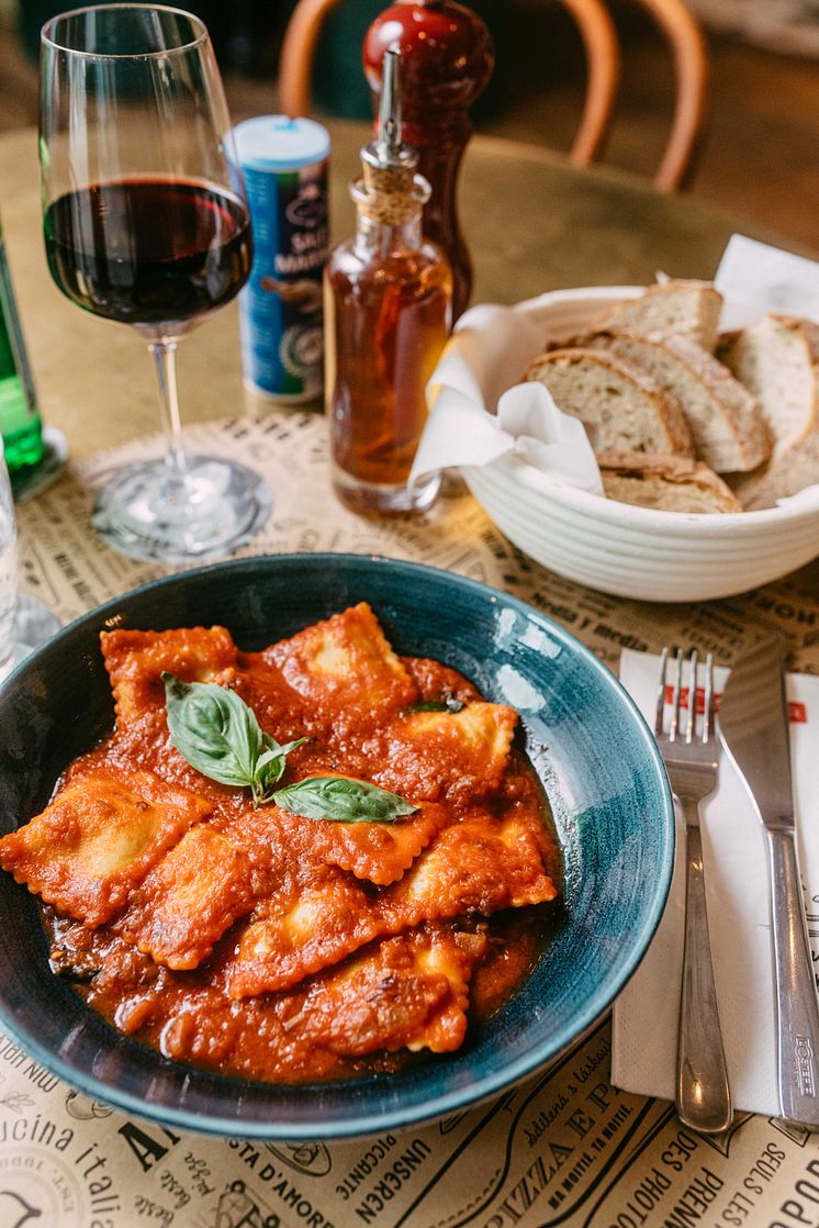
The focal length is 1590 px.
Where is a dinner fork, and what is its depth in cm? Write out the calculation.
Pixel: (698, 969)
Edges: (681, 652), (706, 1131)
Size in the image = sqrt((706 - 681)^2 + (1131 - 652)^2) = 480 px
Actual size: about 15.8 cm
Distance from the camera = focal length * actual size / size in the image = 1590 * 15.8 / 480 = 52.3 cm
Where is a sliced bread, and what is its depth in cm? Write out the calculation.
Pixel: (698, 397)
Edges: (618, 331), (765, 458)
Size in the image = sqrt((765 - 618)^2 + (458 - 331)^2) = 194 px
Actual size: about 8.5 cm
Distance from the camera = focal length * actual size / size in the image = 1590 * 8.5 / 194 = 69.7 cm
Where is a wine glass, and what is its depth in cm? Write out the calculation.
Pixel: (147, 239)
Edges: (118, 3), (192, 559)
Size in the image = sqrt((192 - 118)^2 + (559 - 3)^2) = 561 px
Actual size: about 22.0 cm
Distance from the camera = focal length * actual size / size in the image = 1590 * 22.0 / 561 = 62.4 cm
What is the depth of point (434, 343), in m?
0.69
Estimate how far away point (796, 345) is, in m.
0.70
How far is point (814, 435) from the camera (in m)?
0.66
